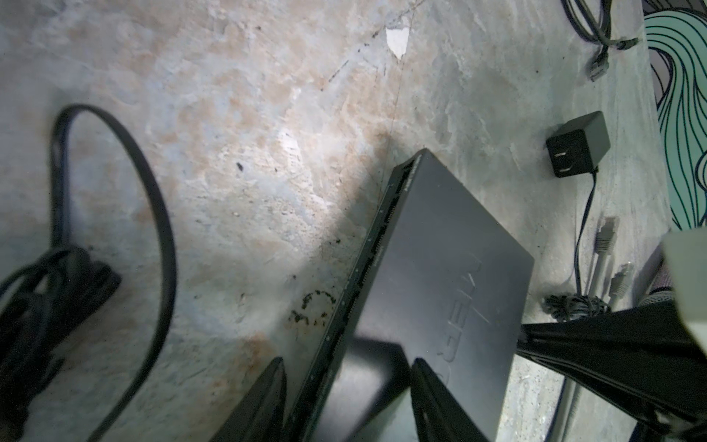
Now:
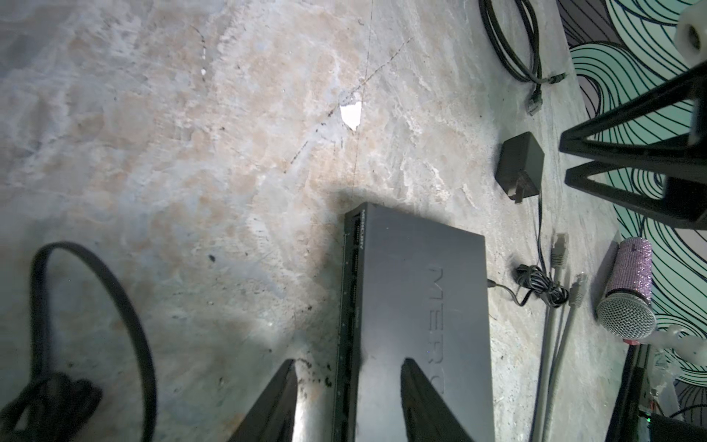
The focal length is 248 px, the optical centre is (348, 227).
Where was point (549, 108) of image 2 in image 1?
[613, 78]
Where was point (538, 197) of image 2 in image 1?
[592, 177]
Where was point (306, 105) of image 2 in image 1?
[350, 20]
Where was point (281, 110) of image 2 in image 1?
[323, 20]
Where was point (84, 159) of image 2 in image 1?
[110, 32]
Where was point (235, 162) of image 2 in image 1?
[269, 68]
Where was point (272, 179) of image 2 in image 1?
[308, 94]
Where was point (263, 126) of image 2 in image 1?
[302, 34]
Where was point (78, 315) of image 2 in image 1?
[99, 198]
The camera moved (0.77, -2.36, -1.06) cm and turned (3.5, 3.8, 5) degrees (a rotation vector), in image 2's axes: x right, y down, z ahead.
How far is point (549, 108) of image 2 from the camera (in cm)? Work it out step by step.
Match in image 1: (613, 78)
Lens distortion: small, but non-square pixels can throw off triangulation
Estimated depth ~ 35.3 cm
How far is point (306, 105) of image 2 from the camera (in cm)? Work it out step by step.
Match in image 1: (350, 20)
Lens distortion: small, but non-square pixels can throw off triangulation
Estimated depth ~ 13.7 cm
